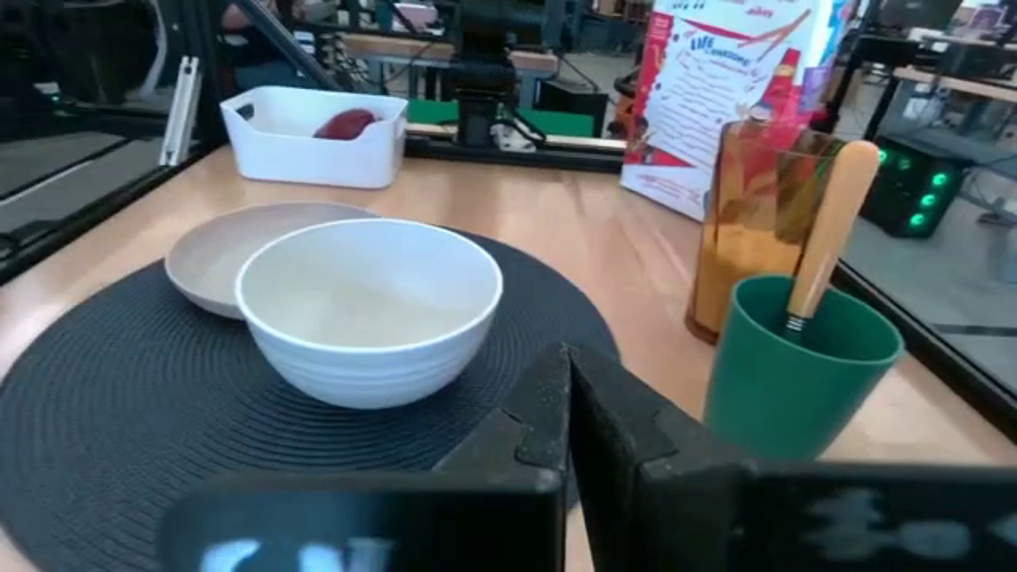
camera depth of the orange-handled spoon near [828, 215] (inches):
11
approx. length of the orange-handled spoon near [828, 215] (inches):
4
